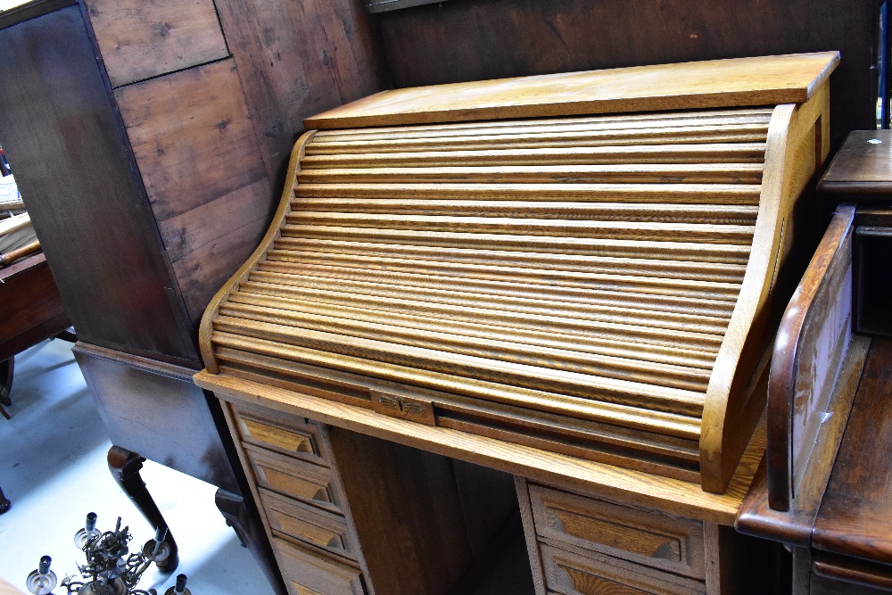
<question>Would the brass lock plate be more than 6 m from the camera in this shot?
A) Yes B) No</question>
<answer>B)</answer>
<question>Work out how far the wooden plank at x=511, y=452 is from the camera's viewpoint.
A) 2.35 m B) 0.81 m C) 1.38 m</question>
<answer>A)</answer>
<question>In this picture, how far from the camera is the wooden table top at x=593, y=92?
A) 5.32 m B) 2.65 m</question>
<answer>B)</answer>
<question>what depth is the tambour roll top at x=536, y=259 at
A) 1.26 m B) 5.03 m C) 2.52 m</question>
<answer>C)</answer>
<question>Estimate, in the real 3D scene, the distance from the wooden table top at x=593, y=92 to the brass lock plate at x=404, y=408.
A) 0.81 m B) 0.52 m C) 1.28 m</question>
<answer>A)</answer>
